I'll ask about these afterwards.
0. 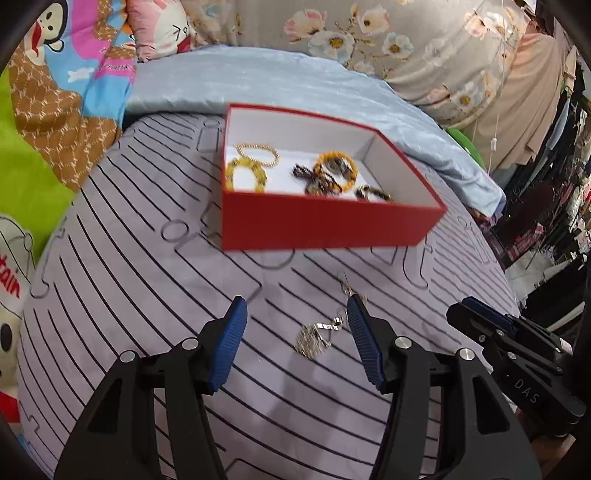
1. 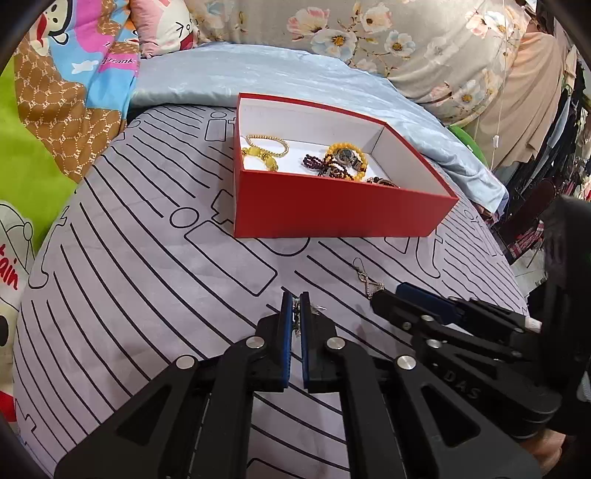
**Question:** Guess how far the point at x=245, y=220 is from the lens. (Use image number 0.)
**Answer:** 15.9 cm

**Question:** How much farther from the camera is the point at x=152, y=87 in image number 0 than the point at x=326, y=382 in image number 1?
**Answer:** 24.4 cm

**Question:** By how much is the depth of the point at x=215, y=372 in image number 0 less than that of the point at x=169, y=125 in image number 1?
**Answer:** 20.1 cm

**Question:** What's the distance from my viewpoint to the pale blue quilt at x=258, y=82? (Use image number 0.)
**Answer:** 43.2 cm

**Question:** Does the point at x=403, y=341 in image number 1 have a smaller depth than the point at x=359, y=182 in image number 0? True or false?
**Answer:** true

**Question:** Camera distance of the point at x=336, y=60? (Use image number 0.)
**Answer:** 88.3 cm

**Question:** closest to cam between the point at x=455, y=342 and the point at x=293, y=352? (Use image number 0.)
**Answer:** the point at x=293, y=352

